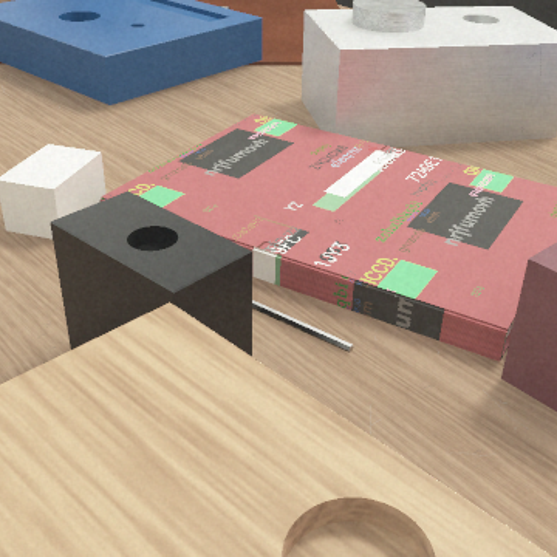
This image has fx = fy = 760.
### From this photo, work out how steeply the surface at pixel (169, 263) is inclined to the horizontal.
0 degrees

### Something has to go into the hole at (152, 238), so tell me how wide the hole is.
1.6 cm

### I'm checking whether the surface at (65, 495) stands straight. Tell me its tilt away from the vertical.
90 degrees

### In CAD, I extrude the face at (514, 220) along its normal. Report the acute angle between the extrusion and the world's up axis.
0 degrees

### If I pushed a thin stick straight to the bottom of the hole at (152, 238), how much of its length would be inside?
0.6 cm

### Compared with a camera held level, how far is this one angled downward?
33 degrees

